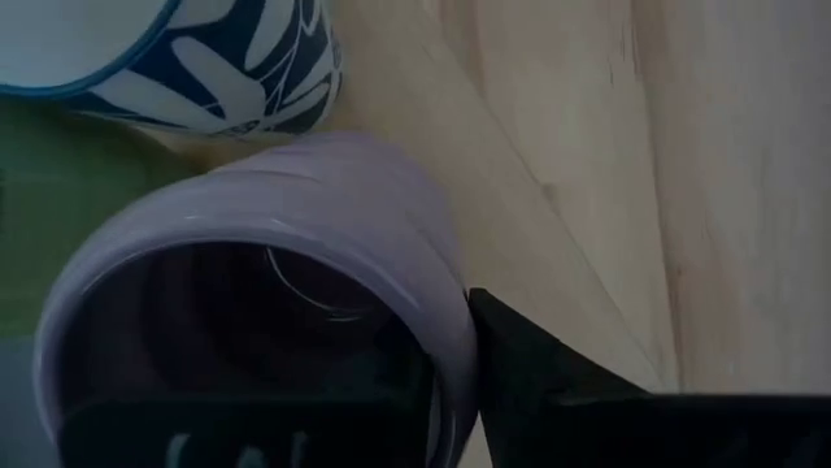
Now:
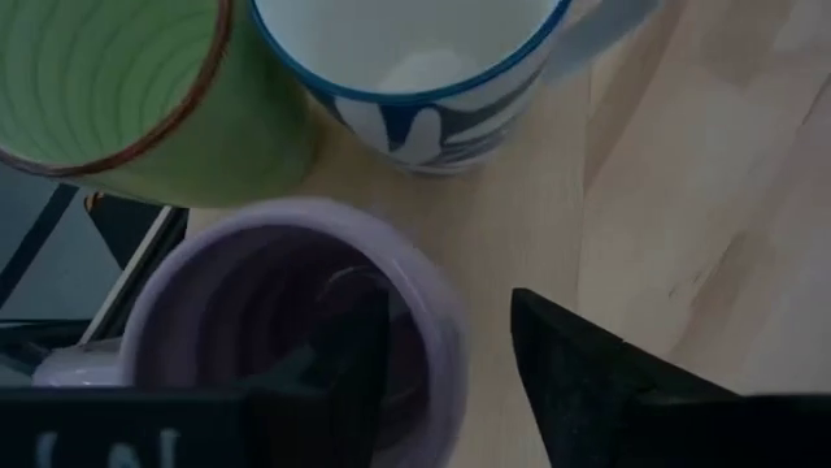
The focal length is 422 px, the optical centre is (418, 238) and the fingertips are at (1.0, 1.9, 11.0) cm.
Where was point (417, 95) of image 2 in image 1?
[147, 33]
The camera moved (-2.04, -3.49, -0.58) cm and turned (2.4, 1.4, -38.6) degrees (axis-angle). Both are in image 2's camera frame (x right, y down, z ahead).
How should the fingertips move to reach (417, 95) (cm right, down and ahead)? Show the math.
In image 1: (147, 33)
Lens distortion: small
Corrected for the turn = (147, 33) rotated by (-2.4, -1.4, 38.6) degrees = (320, -73)
Shift in y = -73 - 95 = -168 px
Pixels from centre = -73 - 238 = -311 px
Depth = (focal length * move down - pixels from centre * move ahead) / shift = (422 * (-3.49) - (-311) * (-0.58)) / (-168) = (-1472.78 - 180.38) / (-168) = -1653.16 / (-168) = 9.8 cm
Right of the camera = (x - centre x) * depth / focal length = (417 - 418) * 9.8 / 422 = 0.0 cm
Down from the camera = (y - centre y) * depth / focal length = (95 - 238) * 9.8 / 422 = -3.3 cm
Offset = (right, down, depth) - fingertips = (0.0, -3.3, 9.8) - (1.0, 1.9, 11.0) = (-1.0, -5.2, -1.2) cm
Between the fingers? no
